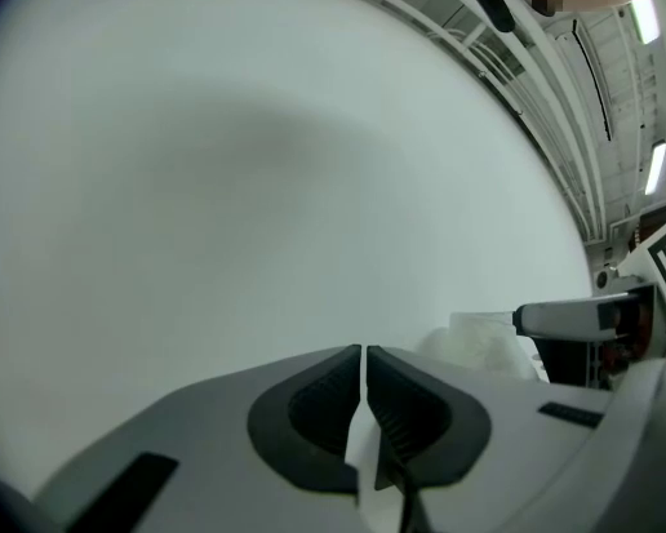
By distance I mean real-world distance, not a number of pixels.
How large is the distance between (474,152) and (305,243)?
385 mm

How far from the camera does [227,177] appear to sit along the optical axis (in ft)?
0.466

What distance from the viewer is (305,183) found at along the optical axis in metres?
0.163

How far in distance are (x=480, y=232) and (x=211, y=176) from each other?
34.0cm

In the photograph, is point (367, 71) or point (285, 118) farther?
point (367, 71)

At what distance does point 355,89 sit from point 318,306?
282 mm

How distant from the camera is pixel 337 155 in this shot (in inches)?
7.07

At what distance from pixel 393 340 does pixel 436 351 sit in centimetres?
6.2

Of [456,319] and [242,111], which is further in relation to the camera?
[456,319]

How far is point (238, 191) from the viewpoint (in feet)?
0.471

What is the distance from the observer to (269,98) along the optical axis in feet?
0.532

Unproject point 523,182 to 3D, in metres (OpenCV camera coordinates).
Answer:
(0.550, -0.241, 0.379)

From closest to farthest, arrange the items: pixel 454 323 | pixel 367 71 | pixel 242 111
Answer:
1. pixel 242 111
2. pixel 454 323
3. pixel 367 71

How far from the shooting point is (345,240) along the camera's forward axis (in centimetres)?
16.8

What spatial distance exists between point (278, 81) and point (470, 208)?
12.28 inches

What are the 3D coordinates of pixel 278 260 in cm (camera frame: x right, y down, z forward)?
(-4.2, -0.5, 14.7)

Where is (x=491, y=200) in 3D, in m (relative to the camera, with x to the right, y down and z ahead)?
(0.286, -0.119, 0.274)

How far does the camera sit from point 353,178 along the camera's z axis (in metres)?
0.181

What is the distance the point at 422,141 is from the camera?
234 mm

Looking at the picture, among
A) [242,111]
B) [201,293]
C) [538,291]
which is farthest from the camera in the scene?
[538,291]

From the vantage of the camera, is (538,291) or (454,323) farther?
(538,291)

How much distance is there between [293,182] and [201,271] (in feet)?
0.331

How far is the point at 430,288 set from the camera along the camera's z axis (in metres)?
0.191
